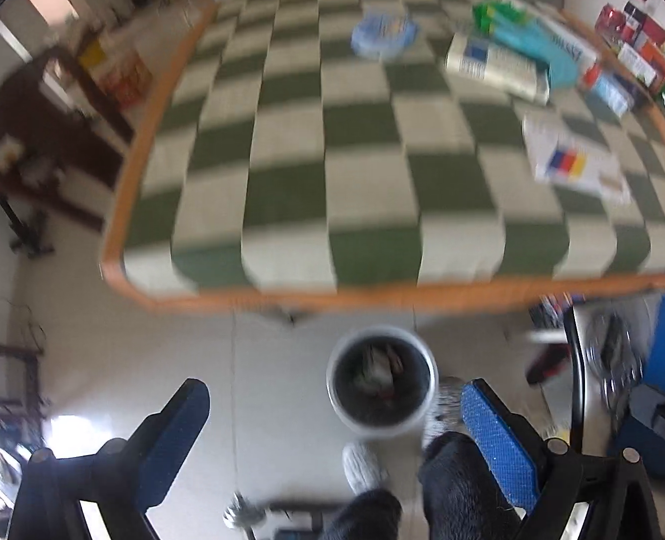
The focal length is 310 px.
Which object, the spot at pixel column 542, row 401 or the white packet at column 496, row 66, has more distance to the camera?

The spot at pixel column 542, row 401 is the more distant one.

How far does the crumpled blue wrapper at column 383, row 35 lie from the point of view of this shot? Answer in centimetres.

Close to 29.5 centimetres.

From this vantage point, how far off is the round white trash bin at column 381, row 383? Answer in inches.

The round white trash bin at column 381, row 383 sits about 29.5 inches away.

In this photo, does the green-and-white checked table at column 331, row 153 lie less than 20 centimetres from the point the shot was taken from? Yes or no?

No

